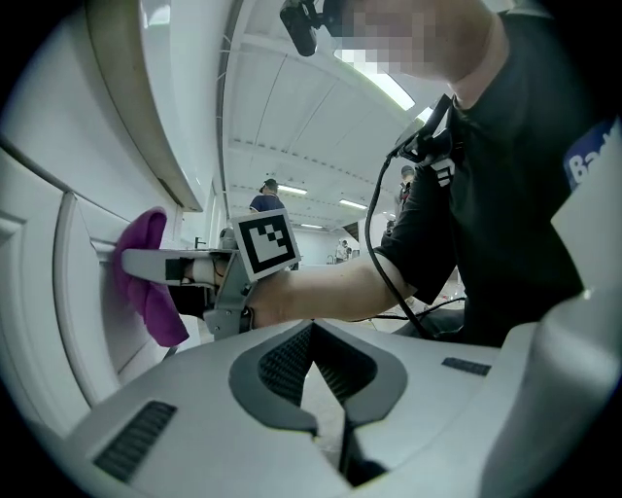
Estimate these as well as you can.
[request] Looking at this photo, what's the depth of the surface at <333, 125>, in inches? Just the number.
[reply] 83.8
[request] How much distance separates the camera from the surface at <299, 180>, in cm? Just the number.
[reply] 385.0
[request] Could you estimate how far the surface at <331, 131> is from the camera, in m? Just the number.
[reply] 2.266
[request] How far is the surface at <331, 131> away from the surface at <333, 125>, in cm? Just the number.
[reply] 13.9
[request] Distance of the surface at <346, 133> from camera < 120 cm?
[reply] nope
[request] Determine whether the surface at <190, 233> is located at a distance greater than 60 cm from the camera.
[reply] yep
